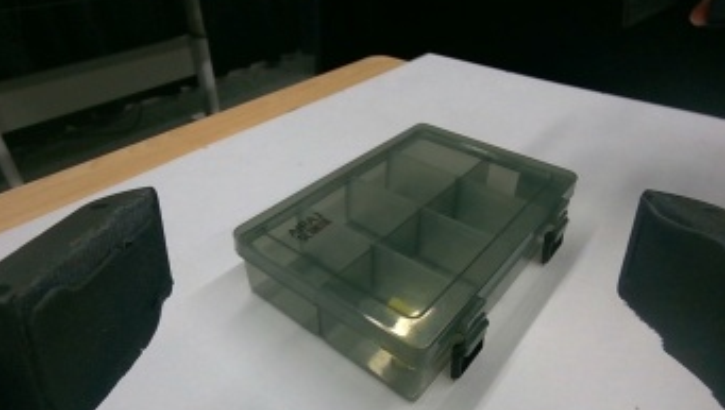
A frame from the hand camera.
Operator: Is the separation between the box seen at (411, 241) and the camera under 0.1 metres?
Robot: No
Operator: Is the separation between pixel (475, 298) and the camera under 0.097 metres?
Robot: No
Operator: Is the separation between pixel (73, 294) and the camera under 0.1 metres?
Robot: Yes
